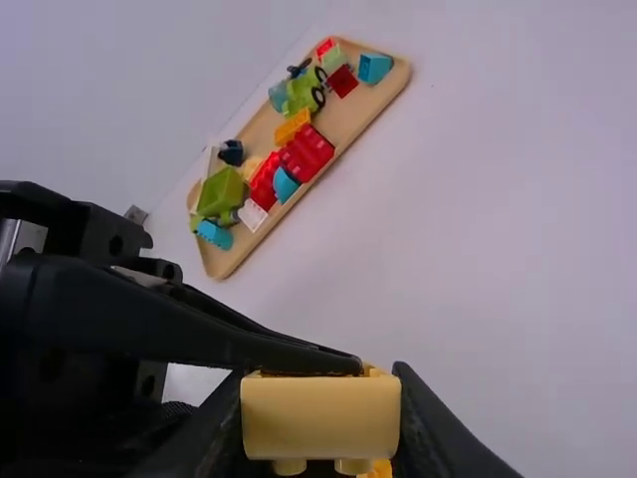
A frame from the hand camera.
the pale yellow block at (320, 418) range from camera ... 0.08 m.
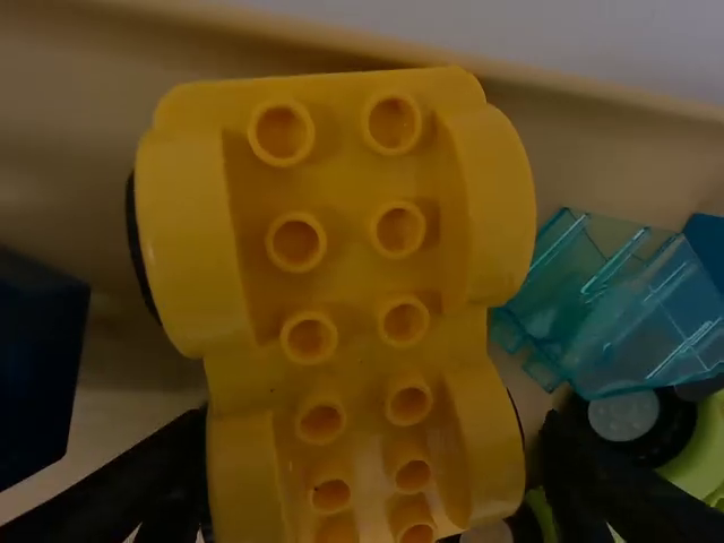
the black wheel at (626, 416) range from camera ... 0.10 m.
